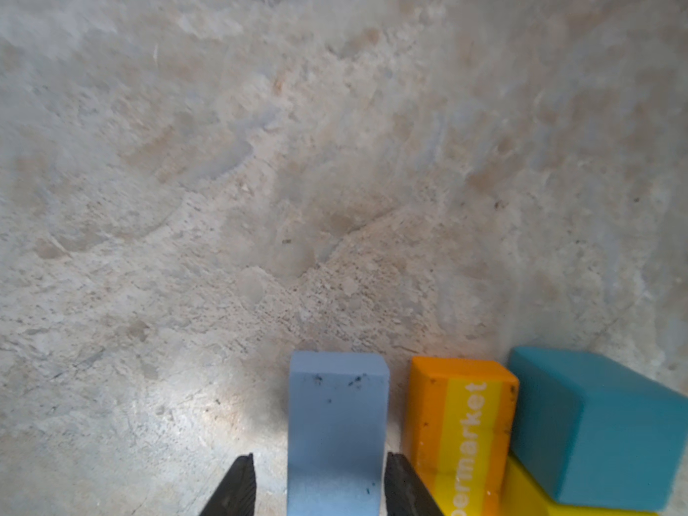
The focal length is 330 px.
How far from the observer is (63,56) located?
0.09 metres

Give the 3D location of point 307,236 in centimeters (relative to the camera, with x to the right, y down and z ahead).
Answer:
(-1.2, -0.5, 10.2)

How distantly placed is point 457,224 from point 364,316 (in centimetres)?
3.9

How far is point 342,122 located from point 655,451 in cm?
11.3

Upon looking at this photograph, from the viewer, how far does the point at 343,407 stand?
3.48 inches

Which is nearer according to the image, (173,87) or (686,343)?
(173,87)

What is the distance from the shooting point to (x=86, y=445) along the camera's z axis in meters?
0.10

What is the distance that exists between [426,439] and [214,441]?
0.07m

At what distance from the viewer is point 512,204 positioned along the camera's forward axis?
106 millimetres

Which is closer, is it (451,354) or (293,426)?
(293,426)

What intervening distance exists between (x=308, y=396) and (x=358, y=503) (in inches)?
1.30

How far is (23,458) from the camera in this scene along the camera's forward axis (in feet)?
0.33

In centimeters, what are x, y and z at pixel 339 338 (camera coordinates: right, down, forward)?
(-0.2, 2.5, 10.6)

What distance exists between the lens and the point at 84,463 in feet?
0.34

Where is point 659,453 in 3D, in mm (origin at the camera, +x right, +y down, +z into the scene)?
(77, 45, 85)

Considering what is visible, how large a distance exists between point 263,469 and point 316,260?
0.231ft

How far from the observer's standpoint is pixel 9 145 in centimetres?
9.2

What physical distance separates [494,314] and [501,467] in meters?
0.04

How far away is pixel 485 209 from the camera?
0.347 ft

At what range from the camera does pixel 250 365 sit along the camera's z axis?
10.5 cm

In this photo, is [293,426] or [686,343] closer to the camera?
[293,426]
